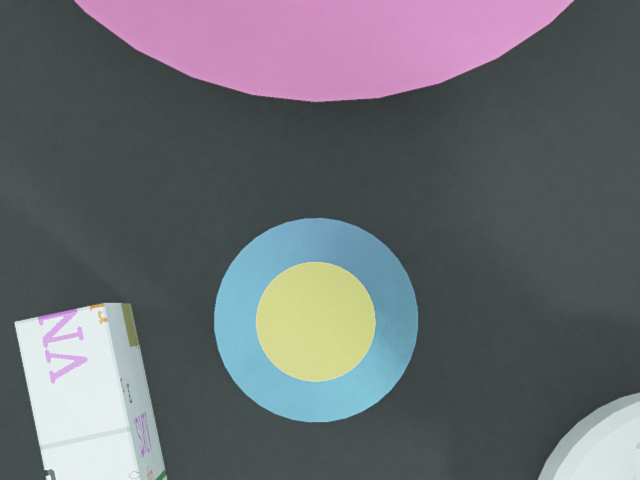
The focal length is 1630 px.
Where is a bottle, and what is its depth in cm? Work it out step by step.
Position in the image: (316, 320)
Edge pixels: (214, 320), (417, 320)
Size in pixels = 417 - 214 = 203 px
Actual size: about 5.6 cm
Depth = focal length * actual size / size in pixels = 1630 * 5.6 / 203 = 45.0 cm
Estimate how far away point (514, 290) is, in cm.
55.5
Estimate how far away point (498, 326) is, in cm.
55.4
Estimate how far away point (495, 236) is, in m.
0.556
